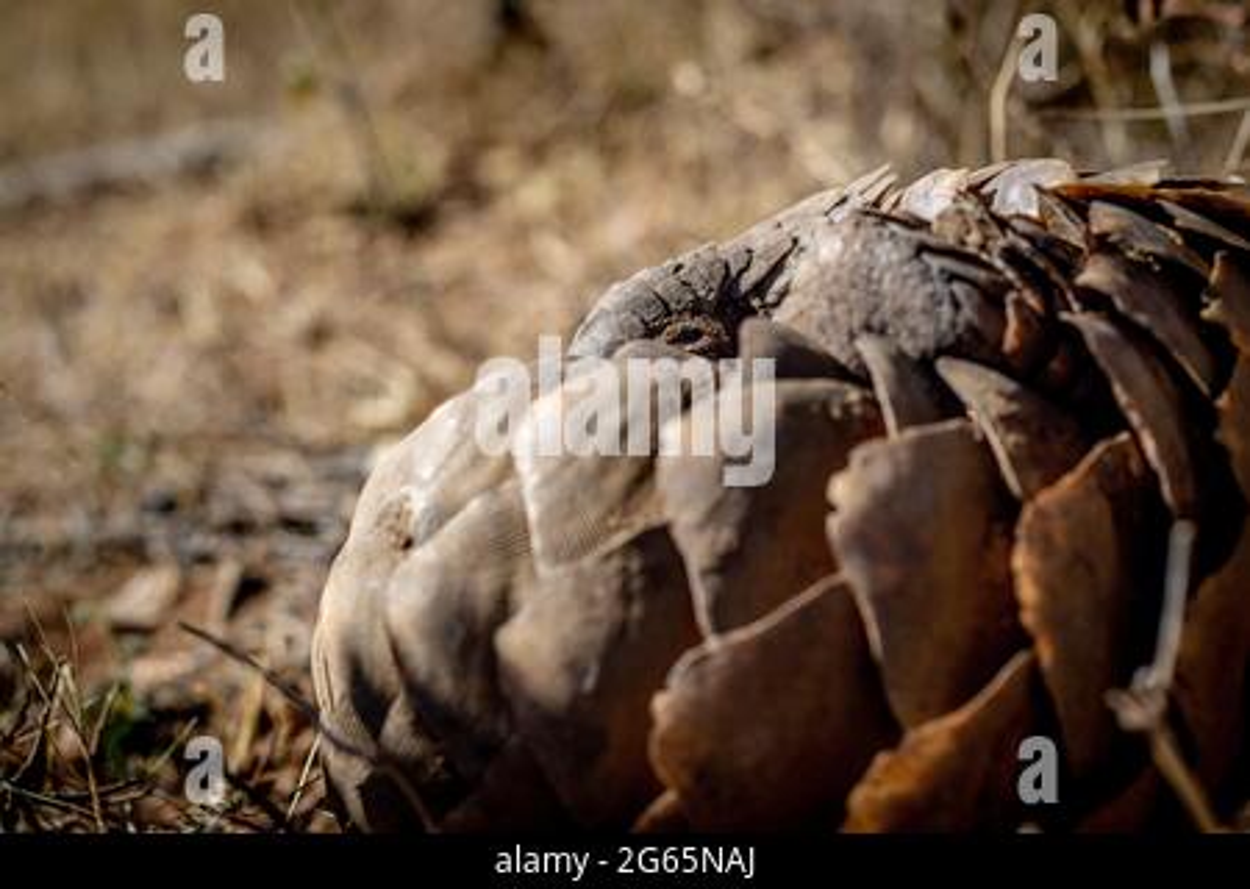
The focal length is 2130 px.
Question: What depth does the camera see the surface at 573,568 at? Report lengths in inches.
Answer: Maybe 13.0 in.

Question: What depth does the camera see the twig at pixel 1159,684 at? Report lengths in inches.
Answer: Maybe 12.5 in.

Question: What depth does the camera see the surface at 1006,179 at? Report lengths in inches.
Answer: Maybe 14.7 in.

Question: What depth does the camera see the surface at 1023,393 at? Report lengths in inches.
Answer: Maybe 13.2 in.

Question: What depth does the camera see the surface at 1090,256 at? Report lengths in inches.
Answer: Maybe 13.8 in.

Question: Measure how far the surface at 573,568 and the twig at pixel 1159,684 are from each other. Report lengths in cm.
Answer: Just about 9.0 cm.

